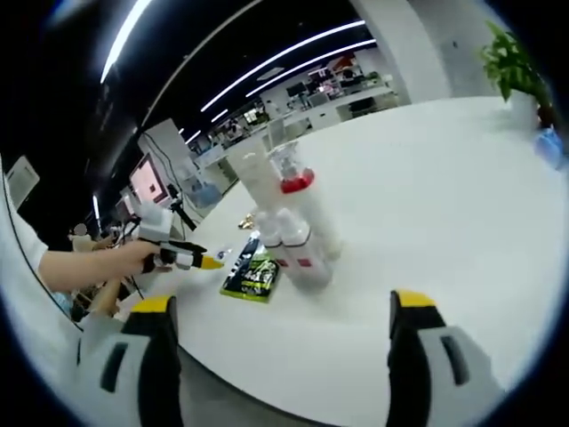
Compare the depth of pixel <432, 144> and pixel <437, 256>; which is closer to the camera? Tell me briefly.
Checking pixel <432, 144> against pixel <437, 256>, the one with less depth is pixel <437, 256>.
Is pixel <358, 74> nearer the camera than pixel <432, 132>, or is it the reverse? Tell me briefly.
Of pixel <358, 74> and pixel <432, 132>, the lower depth value goes to pixel <432, 132>.
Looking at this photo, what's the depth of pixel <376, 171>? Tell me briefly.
Seen from the camera, pixel <376, 171> lies at a depth of 38.4 cm.
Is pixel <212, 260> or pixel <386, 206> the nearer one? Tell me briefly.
Of the two, pixel <212, 260> and pixel <386, 206>, the one nearest the camera is pixel <386, 206>.
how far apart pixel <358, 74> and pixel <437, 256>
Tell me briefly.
The distance of pixel <358, 74> from pixel <437, 256> is about 560.2 cm.
